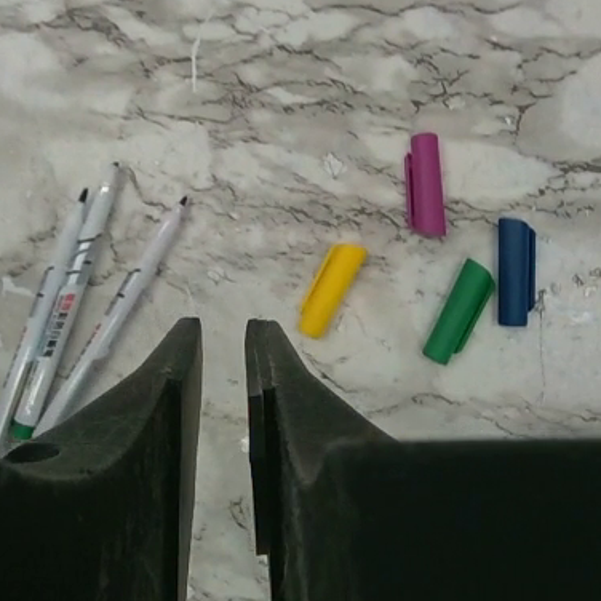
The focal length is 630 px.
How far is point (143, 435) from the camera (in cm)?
8.0
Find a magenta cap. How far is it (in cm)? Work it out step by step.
Pixel: (422, 171)
Edges: (422, 133), (427, 233)
Size in the image = √((427 - 422)² + (233 - 133)²) = 100 px
Physical size ≈ 4.1 cm
Distance from the camera = focal length · physical size / size in the image = 630 · 4.1 / 100 = 25.8 cm
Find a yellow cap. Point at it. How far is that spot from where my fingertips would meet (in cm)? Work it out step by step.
Where the fingertips would meet: at (225, 331), depth ≈ 14.9 cm
Yellow cap: at (344, 258), depth ≈ 25.3 cm
Forward = object depth - fingertip depth = 25.3 - 14.9 = 10.4 cm
Right of the fingertips ≈ 4.3 cm
Down from the fingertips ≈ -1.7 cm
Straight-line distance = √(forward² + right² + down²) = √(10.4² + 4.3² + (-1.7)²) = 11.4 cm
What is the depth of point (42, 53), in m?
0.30
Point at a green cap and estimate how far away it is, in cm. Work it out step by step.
Pixel: (472, 290)
Edges: (436, 360), (483, 267)
Size in the image = √((483 - 436)² + (360 - 267)²) = 104 px
Physical size ≈ 4.0 cm
Distance from the camera = focal length · physical size / size in the image = 630 · 4.0 / 104 = 24.2 cm
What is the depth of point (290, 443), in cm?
7.6
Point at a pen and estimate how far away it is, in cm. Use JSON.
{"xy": [67, 302], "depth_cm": 27.6}
